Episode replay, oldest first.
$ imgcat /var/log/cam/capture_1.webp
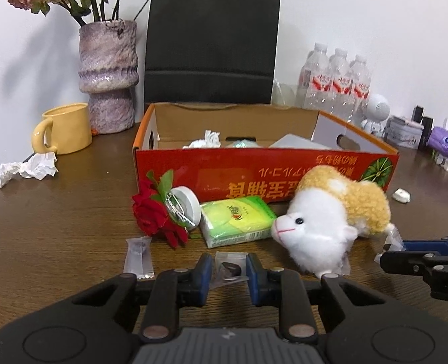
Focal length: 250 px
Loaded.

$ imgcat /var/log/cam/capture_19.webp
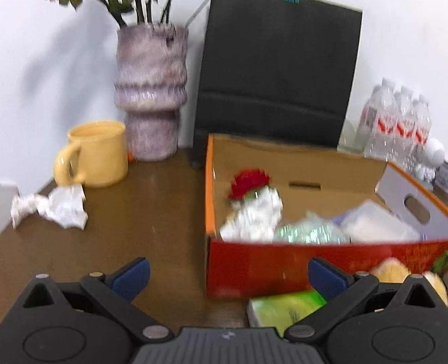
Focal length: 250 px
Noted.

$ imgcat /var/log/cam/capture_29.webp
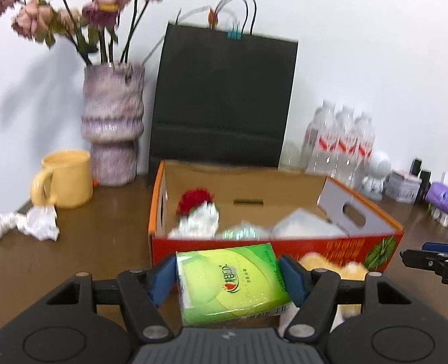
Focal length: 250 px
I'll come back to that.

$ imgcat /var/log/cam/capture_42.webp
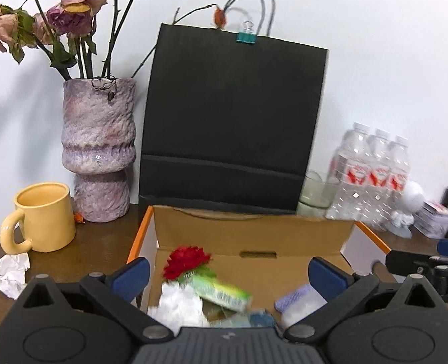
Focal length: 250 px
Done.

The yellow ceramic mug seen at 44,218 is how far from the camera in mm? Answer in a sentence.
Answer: Its depth is about 274 mm.
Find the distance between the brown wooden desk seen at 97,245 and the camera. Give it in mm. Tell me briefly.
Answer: Estimated at 336 mm.
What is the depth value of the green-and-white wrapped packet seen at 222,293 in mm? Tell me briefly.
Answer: Around 231 mm.
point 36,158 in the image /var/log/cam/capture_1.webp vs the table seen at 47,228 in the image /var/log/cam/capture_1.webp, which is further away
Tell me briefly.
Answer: Point 36,158 in the image /var/log/cam/capture_1.webp, by depth.
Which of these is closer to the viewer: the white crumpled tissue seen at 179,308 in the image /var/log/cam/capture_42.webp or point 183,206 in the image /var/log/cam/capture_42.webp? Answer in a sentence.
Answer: The white crumpled tissue seen at 179,308 in the image /var/log/cam/capture_42.webp is closest.
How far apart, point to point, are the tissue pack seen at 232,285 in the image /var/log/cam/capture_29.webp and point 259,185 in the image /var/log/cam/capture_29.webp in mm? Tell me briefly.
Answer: Approximately 340 mm.
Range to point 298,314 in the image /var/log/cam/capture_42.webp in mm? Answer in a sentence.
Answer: I'd estimate 212 mm.
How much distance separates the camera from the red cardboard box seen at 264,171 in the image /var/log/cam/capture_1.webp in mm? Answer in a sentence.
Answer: It's 243 mm away.
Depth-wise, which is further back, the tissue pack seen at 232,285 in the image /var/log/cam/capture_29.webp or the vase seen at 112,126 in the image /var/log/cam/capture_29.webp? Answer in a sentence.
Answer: That would be the vase.
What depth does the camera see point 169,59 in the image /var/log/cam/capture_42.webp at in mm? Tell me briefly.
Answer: Estimated at 317 mm.
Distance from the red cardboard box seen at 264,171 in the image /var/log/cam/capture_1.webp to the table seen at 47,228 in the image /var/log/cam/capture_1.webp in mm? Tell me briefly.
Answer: Approximately 235 mm.
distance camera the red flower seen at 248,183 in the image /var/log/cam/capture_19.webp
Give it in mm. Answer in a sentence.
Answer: The camera is 305 mm from the red flower seen at 248,183 in the image /var/log/cam/capture_19.webp.
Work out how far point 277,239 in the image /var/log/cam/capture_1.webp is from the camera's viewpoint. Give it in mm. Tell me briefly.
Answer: About 183 mm from the camera.
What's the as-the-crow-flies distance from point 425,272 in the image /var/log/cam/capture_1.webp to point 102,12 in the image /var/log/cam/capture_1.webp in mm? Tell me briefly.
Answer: About 583 mm.
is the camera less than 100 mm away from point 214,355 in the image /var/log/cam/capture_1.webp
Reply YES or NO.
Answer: YES.
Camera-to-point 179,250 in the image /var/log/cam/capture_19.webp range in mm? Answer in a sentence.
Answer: The camera is 248 mm from point 179,250 in the image /var/log/cam/capture_19.webp.
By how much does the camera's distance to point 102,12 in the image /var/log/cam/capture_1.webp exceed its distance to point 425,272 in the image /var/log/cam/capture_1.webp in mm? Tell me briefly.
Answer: Just about 228 mm.
